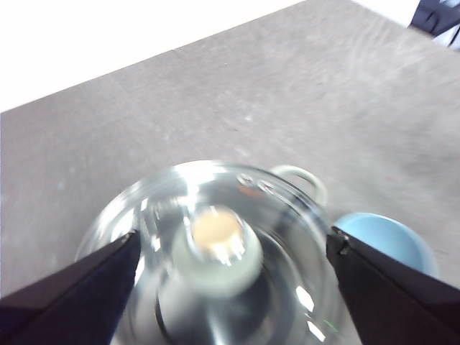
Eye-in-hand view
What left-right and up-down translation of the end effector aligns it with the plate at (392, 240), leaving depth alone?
Shift it 20.2cm to the right and 15.7cm down.
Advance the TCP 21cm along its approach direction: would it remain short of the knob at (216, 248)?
No
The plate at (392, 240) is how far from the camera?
I'd say 42.1cm.
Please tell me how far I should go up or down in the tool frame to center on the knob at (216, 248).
It's 6.7cm down.
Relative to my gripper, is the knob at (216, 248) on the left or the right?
Left, I think.
